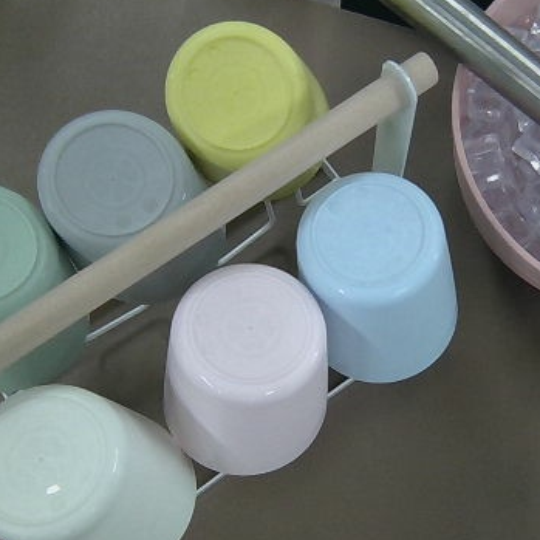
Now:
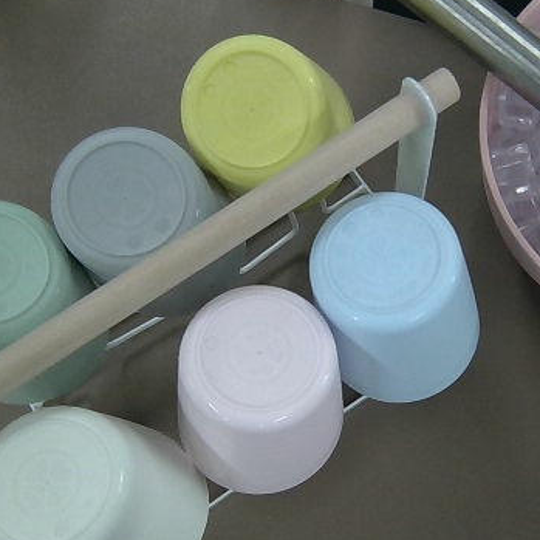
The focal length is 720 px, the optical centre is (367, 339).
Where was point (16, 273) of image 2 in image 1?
[3, 253]
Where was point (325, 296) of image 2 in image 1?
[313, 271]
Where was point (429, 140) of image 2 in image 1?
[408, 122]
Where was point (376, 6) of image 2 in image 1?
[344, 7]
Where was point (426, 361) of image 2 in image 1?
[410, 337]
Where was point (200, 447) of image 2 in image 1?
[190, 426]
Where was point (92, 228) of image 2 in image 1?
[80, 208]
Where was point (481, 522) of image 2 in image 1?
[461, 504]
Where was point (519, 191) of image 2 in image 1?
[490, 179]
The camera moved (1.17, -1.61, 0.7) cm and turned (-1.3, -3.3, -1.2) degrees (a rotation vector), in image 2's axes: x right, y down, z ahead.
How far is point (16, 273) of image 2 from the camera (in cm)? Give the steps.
Same point in image 1: (3, 253)
Lens distortion: small
With the camera's turn undone = (3, 253) rotated by (1.3, 3.3, 1.2) degrees = (55, 232)
Parallax in y = 232 − 273 = -41 px
Pixels from centre = 232 − 339 = -107 px
Depth = (focal length × move down − pixels from centre × move ahead) ÷ parallax = (720 × (-1.61) − (-107) × 0.7) ÷ (-41) = (-1159.2 − (-74.9)) ÷ (-41) = -1084.3 ÷ (-41) = 26.4 cm
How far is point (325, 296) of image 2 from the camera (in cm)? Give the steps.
Same point in image 1: (313, 271)
Lens distortion: small
With the camera's turn undone = (313, 271) rotated by (1.3, 3.3, 1.2) degrees = (356, 254)
Parallax in y = 254 − 296 = -42 px
Pixels from centre = 254 − 339 = -85 px
Depth = (focal length × move down − pixels from centre × move ahead) ÷ parallax = (720 × (-1.61) − (-85) × 0.7) ÷ (-42) = (-1159.2 − (-59.5)) ÷ (-42) = -1099.7 ÷ (-42) = 26.2 cm
